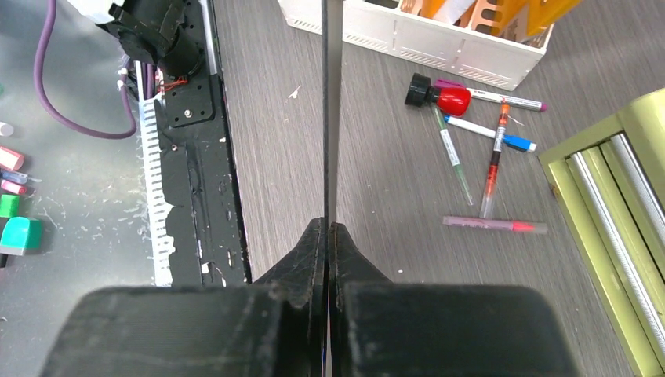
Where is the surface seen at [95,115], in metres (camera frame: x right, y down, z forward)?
(-0.366, -0.113, 0.513)

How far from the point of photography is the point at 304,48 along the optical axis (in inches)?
19.16

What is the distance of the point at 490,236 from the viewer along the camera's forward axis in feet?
1.36

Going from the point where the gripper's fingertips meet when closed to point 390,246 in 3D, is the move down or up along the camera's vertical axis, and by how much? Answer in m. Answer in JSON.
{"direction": "down", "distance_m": 0.054}

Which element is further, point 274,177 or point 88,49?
point 88,49

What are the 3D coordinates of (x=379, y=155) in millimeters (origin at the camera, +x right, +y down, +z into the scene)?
(59, -44, 448)

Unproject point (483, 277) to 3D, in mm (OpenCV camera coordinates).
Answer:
(180, 106, 407)

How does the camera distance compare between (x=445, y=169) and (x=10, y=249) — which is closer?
(x=445, y=169)

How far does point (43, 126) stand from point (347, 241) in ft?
2.04

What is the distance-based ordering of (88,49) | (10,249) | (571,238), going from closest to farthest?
1. (571,238)
2. (10,249)
3. (88,49)

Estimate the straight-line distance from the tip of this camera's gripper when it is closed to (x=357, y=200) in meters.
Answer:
0.29

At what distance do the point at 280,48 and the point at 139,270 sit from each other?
372 millimetres

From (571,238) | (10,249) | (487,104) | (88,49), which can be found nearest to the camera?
(571,238)

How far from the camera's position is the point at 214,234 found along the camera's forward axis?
461 millimetres

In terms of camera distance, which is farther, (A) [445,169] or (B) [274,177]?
(B) [274,177]

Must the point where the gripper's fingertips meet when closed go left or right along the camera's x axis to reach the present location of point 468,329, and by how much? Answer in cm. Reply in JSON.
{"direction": "right", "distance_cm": 1.6}

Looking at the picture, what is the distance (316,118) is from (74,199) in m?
0.38

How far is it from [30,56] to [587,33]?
2.721 ft

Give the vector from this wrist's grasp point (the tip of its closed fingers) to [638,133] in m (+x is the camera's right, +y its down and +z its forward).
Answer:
(0.237, -0.060, 0.108)

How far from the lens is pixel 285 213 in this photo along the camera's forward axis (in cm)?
45.3

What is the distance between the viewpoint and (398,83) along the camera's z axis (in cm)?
46.0

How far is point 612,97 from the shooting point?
419mm

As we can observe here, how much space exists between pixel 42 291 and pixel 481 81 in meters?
0.67

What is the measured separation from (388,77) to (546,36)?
0.18 meters

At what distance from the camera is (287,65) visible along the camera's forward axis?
1.598 ft

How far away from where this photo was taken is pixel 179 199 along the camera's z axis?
473mm

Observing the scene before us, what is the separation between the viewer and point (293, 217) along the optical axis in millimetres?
451
